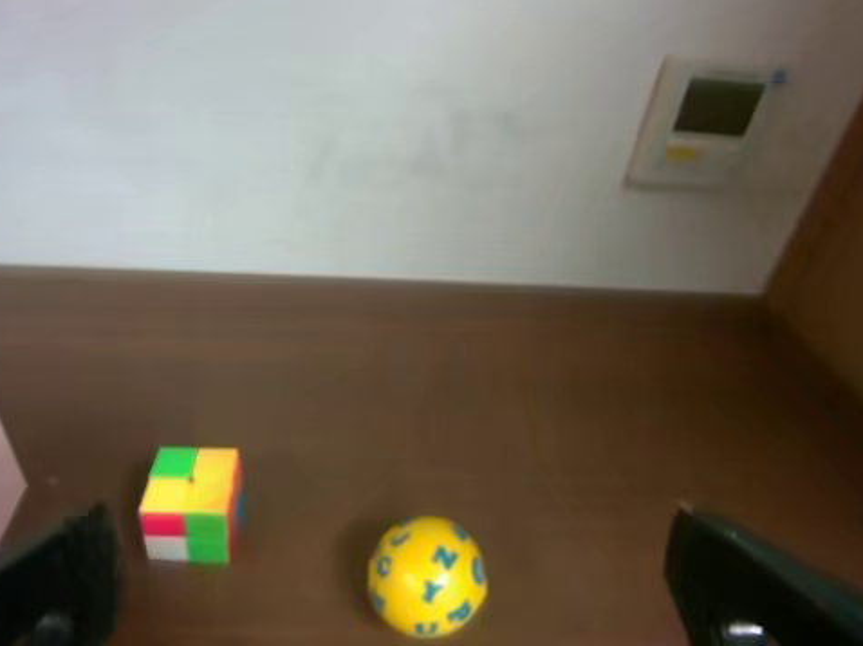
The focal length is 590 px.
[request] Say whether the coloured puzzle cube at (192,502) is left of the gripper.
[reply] yes
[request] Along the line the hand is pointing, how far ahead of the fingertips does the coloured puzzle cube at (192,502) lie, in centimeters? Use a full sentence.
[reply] Along where the gripper points, the separation between its tips and the coloured puzzle cube at (192,502) is 19.0 centimeters.
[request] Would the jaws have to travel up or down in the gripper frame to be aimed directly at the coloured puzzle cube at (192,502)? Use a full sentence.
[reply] In the gripper's frame, pointing straight at the coloured puzzle cube at (192,502) requires the gripper to move down.
